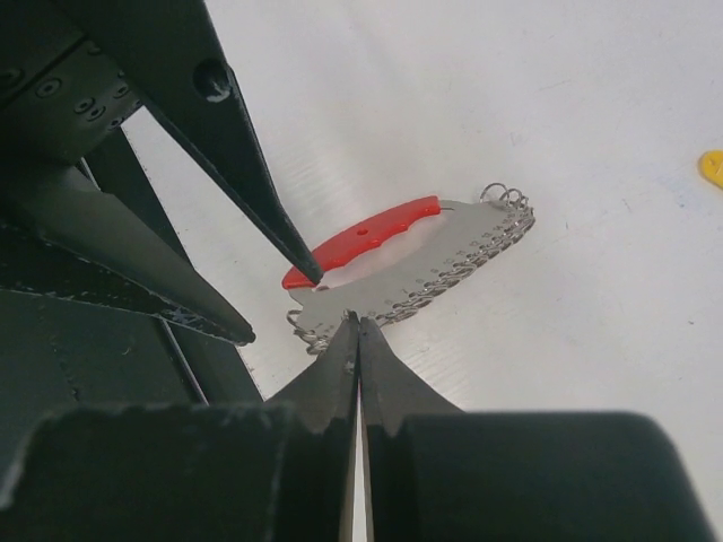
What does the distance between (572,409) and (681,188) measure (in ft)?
0.54

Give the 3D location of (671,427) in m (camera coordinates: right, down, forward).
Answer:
(0.190, 0.093, 0.269)

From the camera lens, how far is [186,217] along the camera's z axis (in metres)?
0.29

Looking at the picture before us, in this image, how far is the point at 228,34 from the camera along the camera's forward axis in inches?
12.17

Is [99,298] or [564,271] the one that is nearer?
[99,298]

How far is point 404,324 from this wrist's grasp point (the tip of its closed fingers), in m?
0.13

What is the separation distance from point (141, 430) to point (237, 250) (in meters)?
0.26

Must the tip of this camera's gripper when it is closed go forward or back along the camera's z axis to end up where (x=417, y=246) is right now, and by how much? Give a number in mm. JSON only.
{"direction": "forward", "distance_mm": 135}

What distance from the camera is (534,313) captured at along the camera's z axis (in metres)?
0.28

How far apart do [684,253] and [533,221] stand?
0.329 ft

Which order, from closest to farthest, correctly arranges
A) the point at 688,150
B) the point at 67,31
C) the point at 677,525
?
1. the point at 677,525
2. the point at 67,31
3. the point at 688,150

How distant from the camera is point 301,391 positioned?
0.09 meters

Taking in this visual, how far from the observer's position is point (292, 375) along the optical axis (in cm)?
27.5

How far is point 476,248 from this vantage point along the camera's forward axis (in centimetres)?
24.8

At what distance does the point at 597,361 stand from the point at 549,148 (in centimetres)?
14.3

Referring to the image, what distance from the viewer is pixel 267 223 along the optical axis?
12.5 cm

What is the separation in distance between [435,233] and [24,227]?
0.23 metres

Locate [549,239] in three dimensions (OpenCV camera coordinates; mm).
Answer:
(122, -24, 286)

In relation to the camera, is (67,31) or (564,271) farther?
(564,271)

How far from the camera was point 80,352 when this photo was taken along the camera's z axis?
27.4 centimetres

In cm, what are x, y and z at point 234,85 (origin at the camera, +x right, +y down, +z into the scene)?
(-2.8, -4.2, 9.5)

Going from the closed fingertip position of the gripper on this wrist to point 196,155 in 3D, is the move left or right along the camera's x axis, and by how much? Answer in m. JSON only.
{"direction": "left", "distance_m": 0.037}

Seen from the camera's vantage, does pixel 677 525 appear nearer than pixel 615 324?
Yes

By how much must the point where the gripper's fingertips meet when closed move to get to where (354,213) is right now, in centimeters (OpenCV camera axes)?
(-0.4, -5.9, 14.0)

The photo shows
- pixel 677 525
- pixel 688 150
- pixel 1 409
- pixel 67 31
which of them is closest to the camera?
pixel 677 525

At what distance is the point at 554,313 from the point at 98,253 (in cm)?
25.6

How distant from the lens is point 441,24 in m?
0.31
